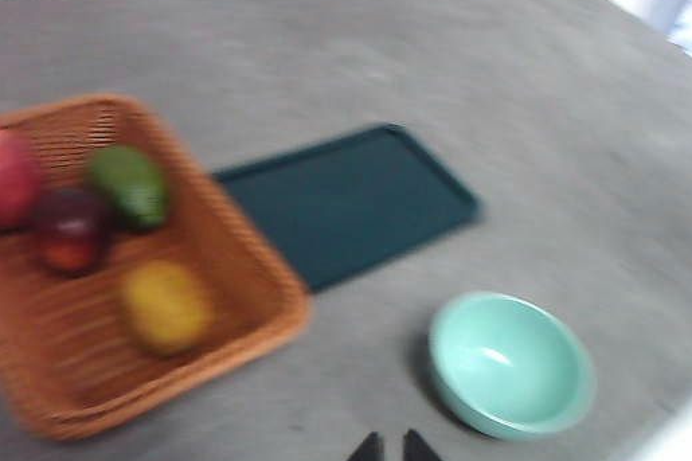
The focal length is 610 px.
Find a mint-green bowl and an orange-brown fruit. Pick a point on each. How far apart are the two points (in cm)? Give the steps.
Mint-green bowl: pixel (512, 363), depth: about 51.6 cm
Orange-brown fruit: pixel (164, 307), depth: about 42.3 cm
Offset in the image plane: about 26.3 cm
Depth offset = 51.6 - 42.3 = 9.3 cm
Straight-line distance = sqrt(offset in the image plane^2 + depth offset^2) = sqrt(26.3^2 + 9.3^2) = 27.9 cm
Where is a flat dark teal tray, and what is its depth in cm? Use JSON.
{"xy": [346, 202], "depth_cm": 60.1}
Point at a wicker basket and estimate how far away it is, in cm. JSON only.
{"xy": [35, 358], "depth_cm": 41.1}
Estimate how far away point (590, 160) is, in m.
0.743
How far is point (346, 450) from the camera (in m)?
0.443
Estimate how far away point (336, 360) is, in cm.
48.9
